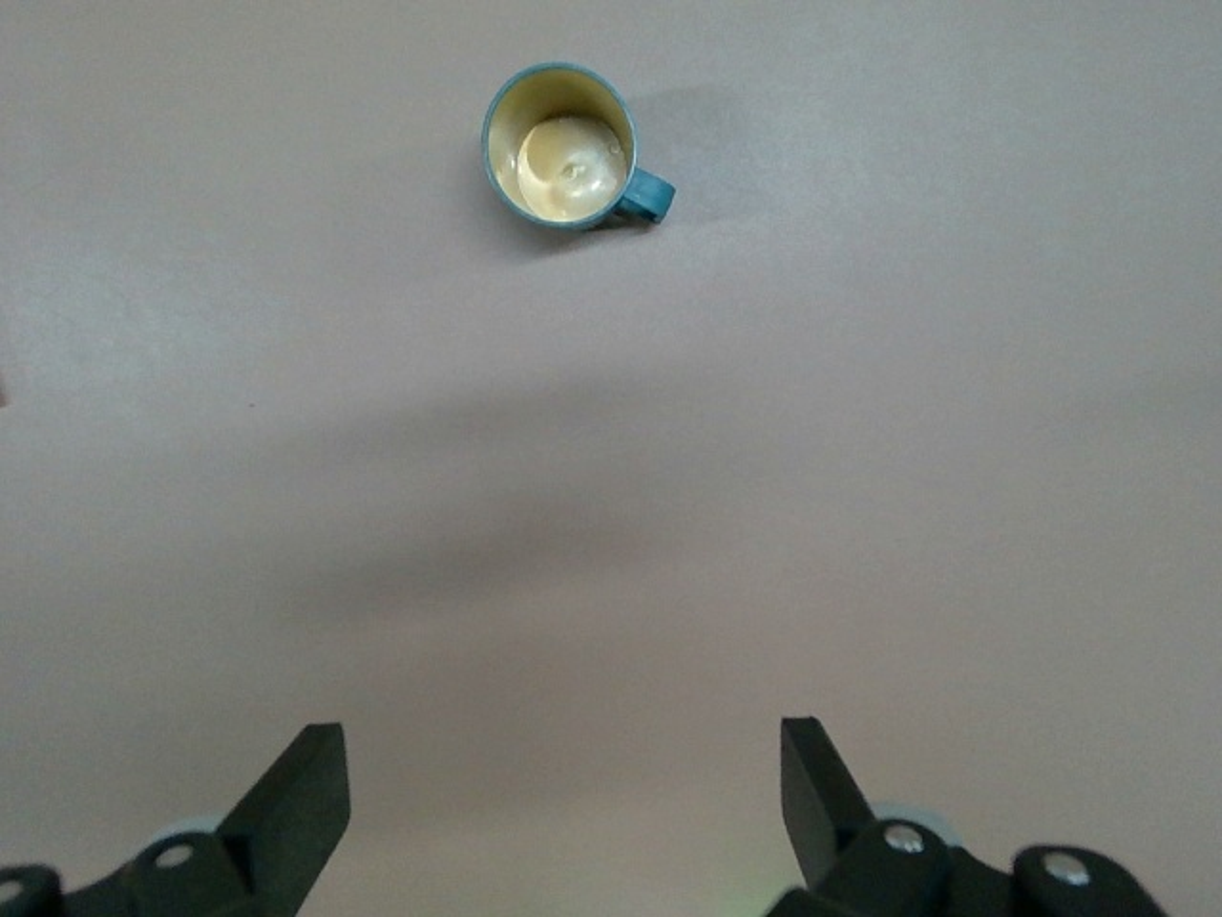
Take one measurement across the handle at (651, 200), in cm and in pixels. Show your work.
Actual size ≈ 2.9 cm
Edge pixels: (626, 187), (667, 208)
Size in pixels = √((667 - 626)² + (208 - 187)²) = 46 px
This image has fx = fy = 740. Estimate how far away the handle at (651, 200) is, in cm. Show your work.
Depth = focal length × actual size / size in pixels = 740 × 2.9 / 46 = 46.7 cm
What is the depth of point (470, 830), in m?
0.599
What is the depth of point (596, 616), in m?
0.552
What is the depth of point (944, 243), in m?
0.484
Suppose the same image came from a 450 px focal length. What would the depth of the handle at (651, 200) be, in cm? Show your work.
Depth = focal length × actual size / size in pixels = 450 × 2.9 / 46 = 28.4 cm
